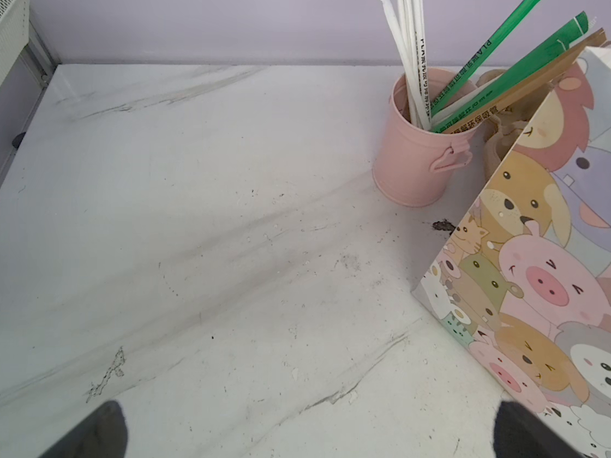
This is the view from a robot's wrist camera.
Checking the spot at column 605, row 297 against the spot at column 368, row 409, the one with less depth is the spot at column 605, row 297.
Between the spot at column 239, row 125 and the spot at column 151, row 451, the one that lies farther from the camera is the spot at column 239, row 125.
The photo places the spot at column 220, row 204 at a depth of 17 in.
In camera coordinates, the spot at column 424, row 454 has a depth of 13 in.
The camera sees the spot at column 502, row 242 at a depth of 9 in.
